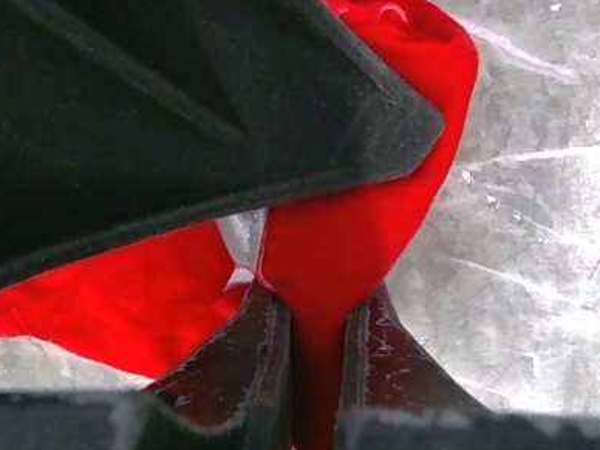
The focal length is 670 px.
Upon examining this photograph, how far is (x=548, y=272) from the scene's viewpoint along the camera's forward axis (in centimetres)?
15.5

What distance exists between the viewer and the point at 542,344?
0.161m

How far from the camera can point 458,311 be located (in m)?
0.161

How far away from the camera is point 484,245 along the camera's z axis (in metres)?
0.155

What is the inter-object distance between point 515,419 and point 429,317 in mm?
132

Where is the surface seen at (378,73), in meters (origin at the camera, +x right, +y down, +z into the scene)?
(0.013, -0.025, 0.107)

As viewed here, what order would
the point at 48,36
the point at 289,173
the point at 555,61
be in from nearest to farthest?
the point at 48,36, the point at 289,173, the point at 555,61

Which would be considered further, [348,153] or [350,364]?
[348,153]

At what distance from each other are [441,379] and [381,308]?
0.031 metres

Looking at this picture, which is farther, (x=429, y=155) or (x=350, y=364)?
(x=429, y=155)

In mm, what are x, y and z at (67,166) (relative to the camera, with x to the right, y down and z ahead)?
(-31, -8, 92)

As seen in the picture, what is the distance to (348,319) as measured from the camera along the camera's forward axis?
0.353ft

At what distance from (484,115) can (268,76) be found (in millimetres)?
66

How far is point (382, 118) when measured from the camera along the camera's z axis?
0.112 meters

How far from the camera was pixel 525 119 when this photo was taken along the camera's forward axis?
0.146 meters

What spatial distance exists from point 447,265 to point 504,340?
0.081ft

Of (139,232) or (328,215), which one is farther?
(328,215)

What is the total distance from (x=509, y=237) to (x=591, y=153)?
27mm

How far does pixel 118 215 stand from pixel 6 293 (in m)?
0.073

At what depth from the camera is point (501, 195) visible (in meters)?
0.151

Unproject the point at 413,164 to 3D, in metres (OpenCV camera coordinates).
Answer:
(0.021, -0.011, 0.120)

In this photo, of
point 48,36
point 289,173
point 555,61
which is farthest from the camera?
point 555,61

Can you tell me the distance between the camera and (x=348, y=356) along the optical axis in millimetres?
92
